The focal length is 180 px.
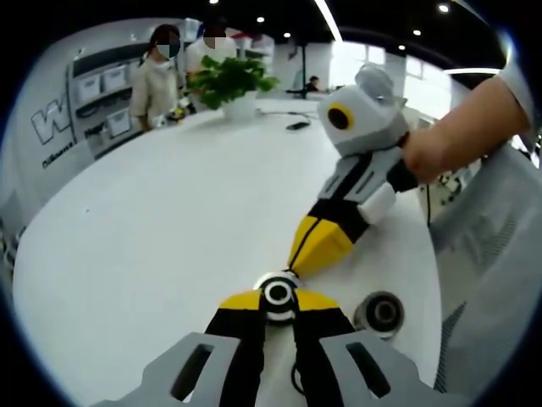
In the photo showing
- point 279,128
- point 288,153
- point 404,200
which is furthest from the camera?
point 279,128

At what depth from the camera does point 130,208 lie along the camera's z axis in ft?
0.76

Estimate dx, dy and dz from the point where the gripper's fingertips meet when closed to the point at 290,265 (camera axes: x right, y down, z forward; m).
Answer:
(0.008, -0.013, 0.023)

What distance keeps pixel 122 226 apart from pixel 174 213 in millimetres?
97

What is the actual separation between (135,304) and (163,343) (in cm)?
5.2

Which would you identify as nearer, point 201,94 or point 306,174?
point 306,174

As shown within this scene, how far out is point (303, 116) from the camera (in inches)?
28.31

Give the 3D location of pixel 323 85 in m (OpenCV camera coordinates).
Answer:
(1.115, -2.871, 3.397)

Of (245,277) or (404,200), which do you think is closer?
(245,277)

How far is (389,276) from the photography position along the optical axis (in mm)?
143

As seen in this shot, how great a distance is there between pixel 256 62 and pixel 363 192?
71.2 centimetres

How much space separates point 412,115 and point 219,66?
4437mm

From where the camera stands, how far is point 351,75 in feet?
10.18

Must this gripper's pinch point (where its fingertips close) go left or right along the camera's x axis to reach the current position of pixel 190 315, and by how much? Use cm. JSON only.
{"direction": "left", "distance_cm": 7.4}

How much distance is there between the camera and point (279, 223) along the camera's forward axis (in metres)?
0.21

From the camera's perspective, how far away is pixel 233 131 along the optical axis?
537 millimetres

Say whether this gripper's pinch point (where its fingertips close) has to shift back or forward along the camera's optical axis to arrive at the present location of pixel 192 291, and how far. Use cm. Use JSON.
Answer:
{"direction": "forward", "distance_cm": 2.2}

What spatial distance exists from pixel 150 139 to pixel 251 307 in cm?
82.9

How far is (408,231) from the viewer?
0.617ft

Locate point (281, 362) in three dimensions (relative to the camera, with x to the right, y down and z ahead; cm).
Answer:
(0.4, 10.9, 9.3)

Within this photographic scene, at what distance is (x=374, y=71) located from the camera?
10.3 cm

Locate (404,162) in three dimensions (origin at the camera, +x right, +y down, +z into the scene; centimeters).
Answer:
(10.4, -3.7, 11.5)

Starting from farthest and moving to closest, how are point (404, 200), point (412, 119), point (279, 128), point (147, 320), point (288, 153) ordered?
1. point (412, 119)
2. point (279, 128)
3. point (288, 153)
4. point (404, 200)
5. point (147, 320)

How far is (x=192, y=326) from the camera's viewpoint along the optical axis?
11.1 cm

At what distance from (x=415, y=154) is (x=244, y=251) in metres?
0.19

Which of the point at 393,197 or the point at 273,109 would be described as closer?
the point at 393,197

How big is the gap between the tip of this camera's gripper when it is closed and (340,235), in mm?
58
